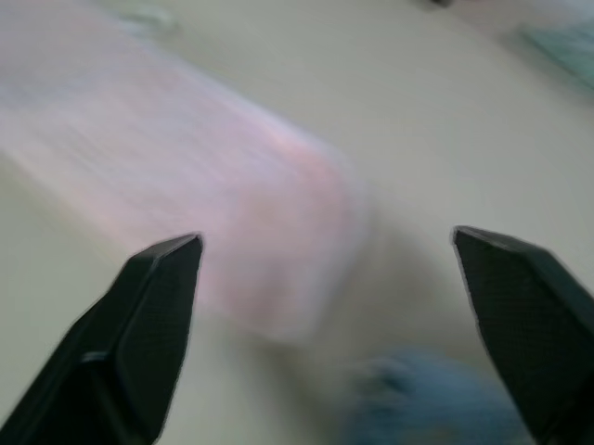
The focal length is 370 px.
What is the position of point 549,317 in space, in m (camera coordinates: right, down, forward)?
(0.046, 0.017, 0.065)

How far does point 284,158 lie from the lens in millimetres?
215

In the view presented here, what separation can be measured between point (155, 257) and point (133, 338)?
18mm

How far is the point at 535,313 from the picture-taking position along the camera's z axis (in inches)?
2.67

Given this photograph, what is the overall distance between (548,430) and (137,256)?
8.5 centimetres

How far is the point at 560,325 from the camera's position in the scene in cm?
6.2

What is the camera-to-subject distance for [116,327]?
0.193 ft

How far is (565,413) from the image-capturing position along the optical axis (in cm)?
6.2

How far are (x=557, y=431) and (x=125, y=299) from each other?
7.9cm

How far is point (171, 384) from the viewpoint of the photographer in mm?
75

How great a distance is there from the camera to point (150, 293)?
6.7 cm

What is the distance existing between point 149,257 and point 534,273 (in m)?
0.075

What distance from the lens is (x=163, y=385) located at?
0.071m

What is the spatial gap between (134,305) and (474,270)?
0.257 feet

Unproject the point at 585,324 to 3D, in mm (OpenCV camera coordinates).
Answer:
(47, 16, 58)

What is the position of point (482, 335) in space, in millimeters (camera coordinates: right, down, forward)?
(46, 27, 88)

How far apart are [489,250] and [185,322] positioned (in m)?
0.072

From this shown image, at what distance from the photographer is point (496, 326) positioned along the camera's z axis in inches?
3.19
